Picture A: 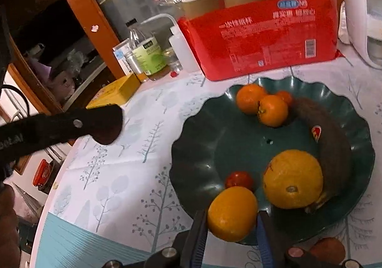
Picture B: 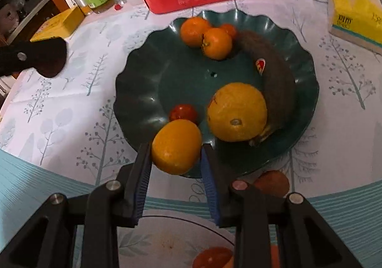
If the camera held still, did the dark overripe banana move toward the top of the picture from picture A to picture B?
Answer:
yes
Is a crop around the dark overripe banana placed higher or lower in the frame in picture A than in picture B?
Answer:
lower
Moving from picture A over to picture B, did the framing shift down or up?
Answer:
down
